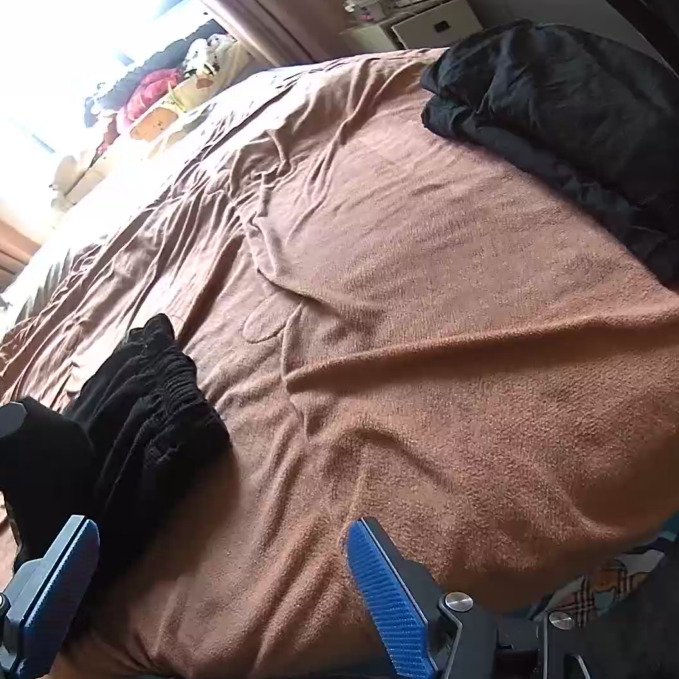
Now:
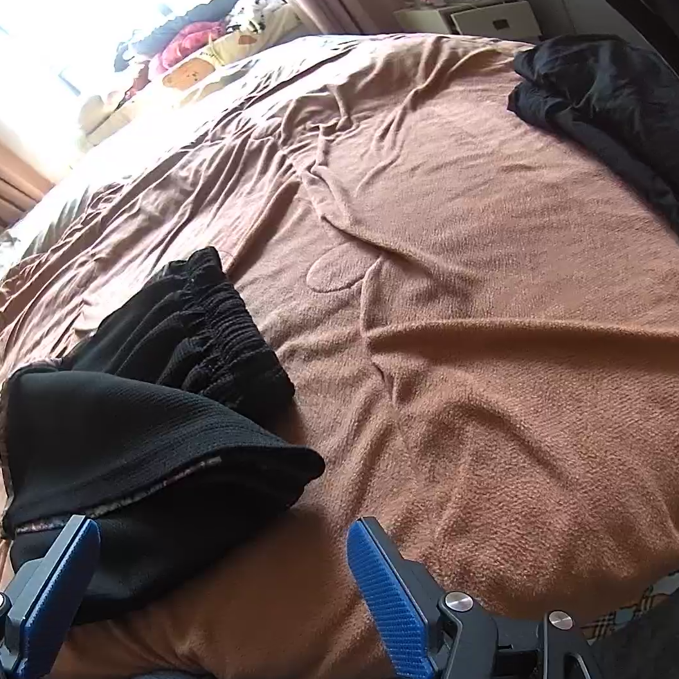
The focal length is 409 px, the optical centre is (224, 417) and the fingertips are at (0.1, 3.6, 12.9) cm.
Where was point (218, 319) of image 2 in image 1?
[166, 379]
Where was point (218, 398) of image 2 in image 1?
[163, 445]
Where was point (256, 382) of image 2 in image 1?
[192, 430]
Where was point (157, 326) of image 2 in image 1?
[118, 389]
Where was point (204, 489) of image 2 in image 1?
[159, 520]
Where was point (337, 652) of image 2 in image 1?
[265, 647]
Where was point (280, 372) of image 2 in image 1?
[211, 419]
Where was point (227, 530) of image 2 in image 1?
[178, 552]
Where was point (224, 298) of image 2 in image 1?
[171, 359]
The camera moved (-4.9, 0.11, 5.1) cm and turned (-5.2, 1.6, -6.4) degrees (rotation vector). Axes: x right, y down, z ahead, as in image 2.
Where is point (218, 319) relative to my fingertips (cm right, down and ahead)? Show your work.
In image 1: (166, 379)
Lens distortion: small
Without the rotation = (166, 379) rotated by (5.2, -1.6, 6.4) degrees = (160, 334)
Parallax in x = 160 - 218 = -58 px
Pixels from centre = 160 - 224 = -64 px
Depth = (focal length * move right - pixels from centre * move ahead) / parallax = (409 * (-4.9) - (-64) * 5.1) / (-58) = (-2004.1 - (-326.4)) / (-58) = -1677.7 / (-58) = 28.9 cm
Right of the camera = (x - centre x) * depth / focal length = (218 - 224) * 28.9 / 409 = -0.4 cm
Down from the camera = (y - centre y) * depth / focal length = (319 - 417) * 28.9 / 409 = -6.9 cm
Offset = (right, down, depth) - fingertips = (-0.4, -6.9, 28.9) - (0.1, 3.6, 12.9) = (-0.5, -10.5, 16.0) cm
Between the fingers? no
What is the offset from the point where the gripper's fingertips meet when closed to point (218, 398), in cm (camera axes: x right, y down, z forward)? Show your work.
In image 1: (163, 445)
Lens distortion: small
Without the rotation = (163, 445) rotated by (5.2, -1.6, 6.4) degrees = (151, 400)
Parallax in x = 151 - 218 = -67 px
Pixels from centre = 151 - 224 = -73 px
Depth = (focal length * move right - pixels from centre * move ahead) / parallax = (409 * (-4.9) - (-73) * 5.1) / (-67) = (-2004.1 - (-372.3)) / (-67) = -1631.8 / (-67) = 24.4 cm
Right of the camera = (x - centre x) * depth / focal length = (218 - 224) * 24.4 / 409 = -0.4 cm
Down from the camera = (y - centre y) * depth / focal length = (398 - 417) * 24.4 / 409 = -1.1 cm
Offset = (right, down, depth) - fingertips = (-0.4, -1.1, 24.4) - (0.1, 3.6, 12.9) = (-0.5, -4.7, 11.5) cm
Between the fingers? no
